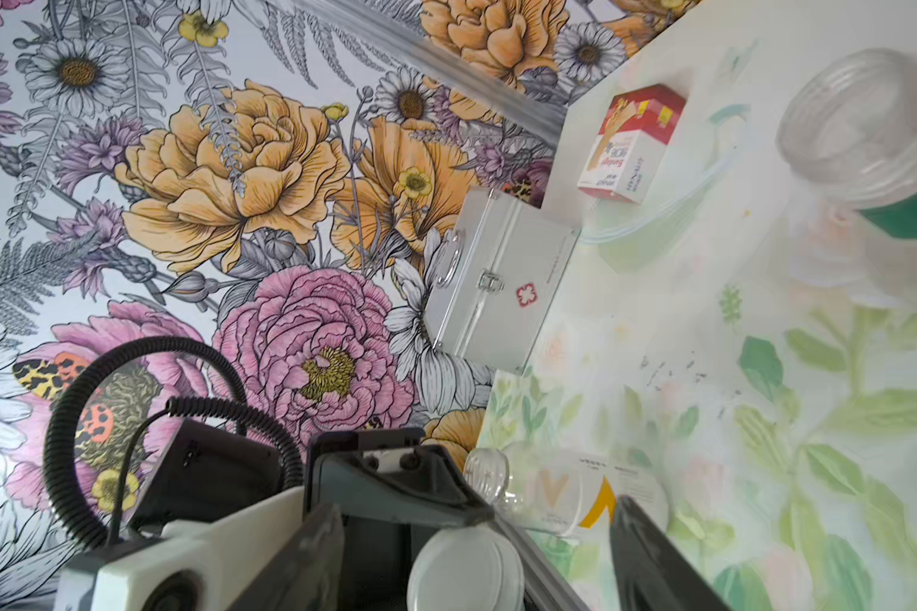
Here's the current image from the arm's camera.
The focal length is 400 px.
Does the robot need to move its hand up or down, as its camera sees things, to point at the white cap near (467, 575)?
down

How far does the TCP still need to travel forward to reach the level of the white cap near (467, 575) (inches)?
0.8

